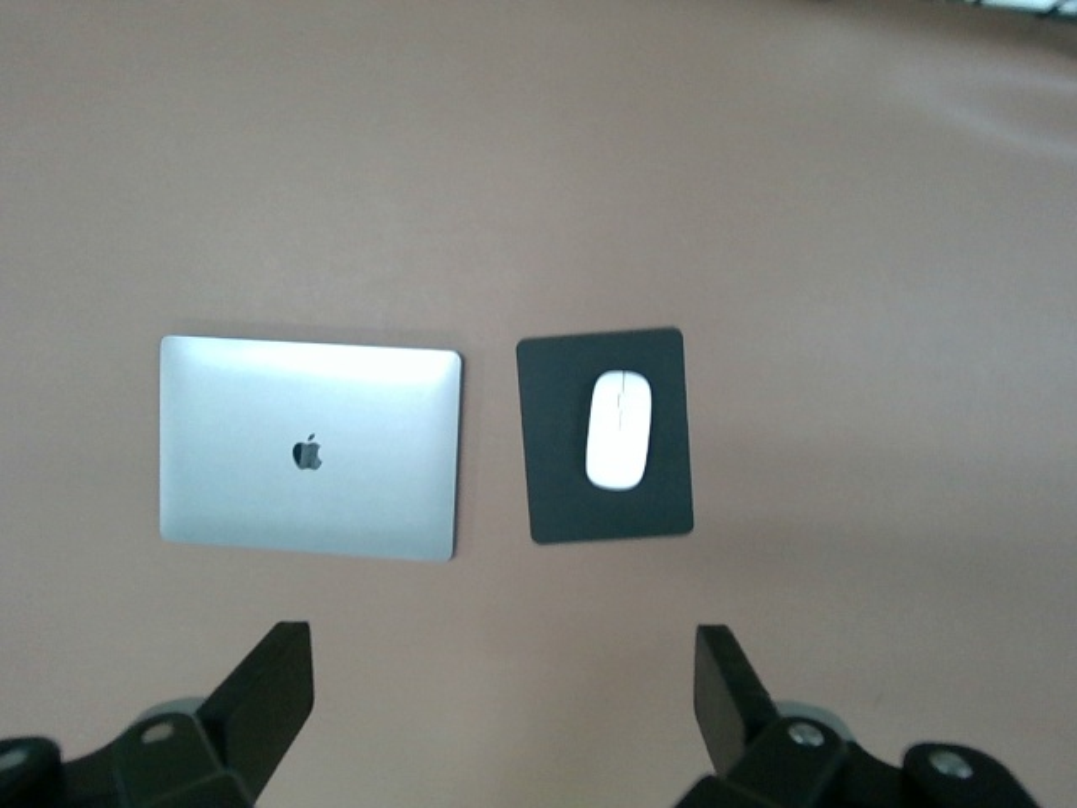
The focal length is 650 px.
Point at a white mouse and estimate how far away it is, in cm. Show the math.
Location: (618, 430)
Edges: (613, 490), (624, 371)
Apparent size = √((624 − 613)² + (490 − 371)²) = 120 px
Actual size ≈ 11.6 cm
Distance from the camera = focal length × actual size ÷ apparent size = 650 × 11.6 ÷ 120 = 62.8 cm
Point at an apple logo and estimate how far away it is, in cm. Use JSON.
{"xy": [305, 453], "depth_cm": 65.3}
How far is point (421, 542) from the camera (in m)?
0.656
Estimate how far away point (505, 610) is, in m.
0.668
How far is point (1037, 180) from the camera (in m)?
0.624
